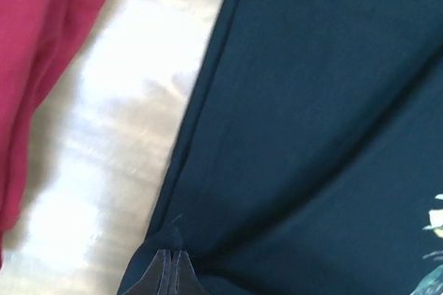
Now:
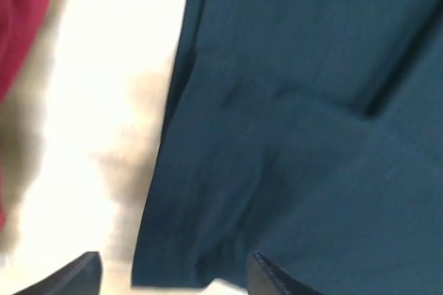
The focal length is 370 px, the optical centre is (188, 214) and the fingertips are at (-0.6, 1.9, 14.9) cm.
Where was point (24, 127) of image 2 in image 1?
[49, 135]
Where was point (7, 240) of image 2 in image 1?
[17, 238]
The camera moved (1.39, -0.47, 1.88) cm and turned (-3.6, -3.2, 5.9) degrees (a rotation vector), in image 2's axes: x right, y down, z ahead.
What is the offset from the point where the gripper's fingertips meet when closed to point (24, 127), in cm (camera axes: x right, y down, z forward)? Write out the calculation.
Match in image 1: (49, 135)
Lens distortion: small
Corrected for the turn = (49, 135) rotated by (3.6, 3.2, -5.9) degrees = (62, 126)
Disparity in x = 62 − 24 = 38 px
Pixels from centre = 62 − 188 = -126 px
Depth = (focal length × move right − pixels from centre × move ahead) ÷ disparity = (370 × 1.39 − (-126) × 1.88) ÷ 38 = (514.3 − (-236.88)) ÷ 38 = 751.18 ÷ 38 = 19.8 cm
Right of the camera = (x − centre x) × depth ÷ focal length = (24 − 188) × 19.8 ÷ 370 = -8.8 cm
Down from the camera = (y − centre y) × depth ÷ focal length = (127 − 214) × 19.8 ÷ 370 = -4.7 cm
Offset = (right, down, depth) − fingertips = (-8.8, -4.7, 19.8) − (-0.6, 1.9, 14.9) = (-8.2, -6.6, 4.9) cm
Between the fingers? no
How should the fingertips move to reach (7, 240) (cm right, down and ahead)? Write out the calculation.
Match in image 1: (17, 238)
Lens distortion: small
Corrected for the turn = (17, 238) rotated by (3.6, 3.2, -5.9) degrees = (44, 230)
Disparity in x = 44 − 7 = 37 px
Pixels from centre = 44 − 188 = -144 px
Depth = (focal length × move right − pixels from centre × move ahead) ÷ disparity = (370 × 1.39 − (-144) × 1.88) ÷ 37 = (514.3 − (-270.72)) ÷ 37 = 785.02 ÷ 37 = 21.2 cm
Right of the camera ≈ -10.5 cm
Down from the camera ≈ 1.6 cm
Offset = (right, down, depth) − fingertips = (-10.5, 1.6, 21.2) − (-0.6, 1.9, 14.9) = (-9.9, -0.3, 6.3) cm
Between the fingers? no
